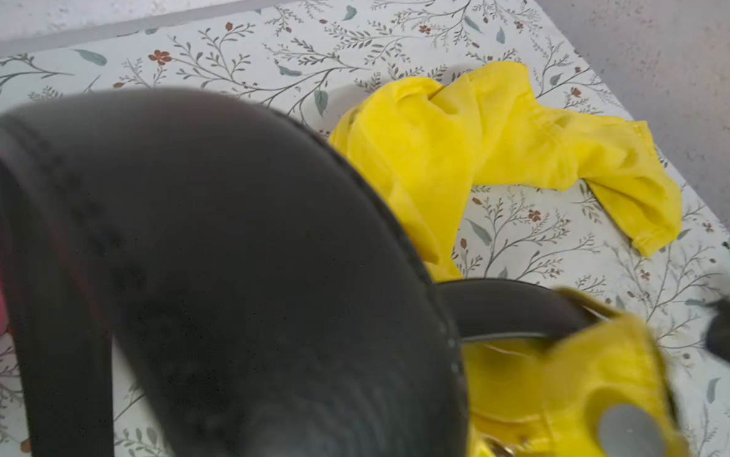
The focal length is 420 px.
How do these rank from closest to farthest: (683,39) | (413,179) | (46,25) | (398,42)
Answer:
(413,179) → (46,25) → (398,42) → (683,39)

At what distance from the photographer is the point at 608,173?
0.44m

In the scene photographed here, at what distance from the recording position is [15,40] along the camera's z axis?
37.4 cm

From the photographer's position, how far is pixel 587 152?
43.9 centimetres

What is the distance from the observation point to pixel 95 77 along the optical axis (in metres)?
0.37

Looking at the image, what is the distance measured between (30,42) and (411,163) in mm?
345

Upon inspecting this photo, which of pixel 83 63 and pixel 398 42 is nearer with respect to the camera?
pixel 83 63

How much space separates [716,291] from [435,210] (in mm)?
314

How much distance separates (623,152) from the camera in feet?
1.46

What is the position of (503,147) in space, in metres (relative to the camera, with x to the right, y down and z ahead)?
(0.133, -0.072, 0.413)

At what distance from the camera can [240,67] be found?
16.14 inches

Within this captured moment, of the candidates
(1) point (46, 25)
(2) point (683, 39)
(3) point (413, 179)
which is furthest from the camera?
(2) point (683, 39)

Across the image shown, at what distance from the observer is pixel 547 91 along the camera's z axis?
19.87 inches

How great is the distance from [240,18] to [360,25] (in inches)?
4.98

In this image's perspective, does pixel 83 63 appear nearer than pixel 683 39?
Yes

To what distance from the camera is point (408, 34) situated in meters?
0.49

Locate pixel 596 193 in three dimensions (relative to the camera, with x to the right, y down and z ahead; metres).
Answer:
(0.240, -0.032, 0.442)

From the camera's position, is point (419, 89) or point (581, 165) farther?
point (581, 165)

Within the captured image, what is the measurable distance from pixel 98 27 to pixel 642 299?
0.57 m

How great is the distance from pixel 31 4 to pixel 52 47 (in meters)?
0.04

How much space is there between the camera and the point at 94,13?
0.40m

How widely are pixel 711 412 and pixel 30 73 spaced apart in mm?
645

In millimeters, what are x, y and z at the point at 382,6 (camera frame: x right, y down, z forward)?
(19, -235, 502)
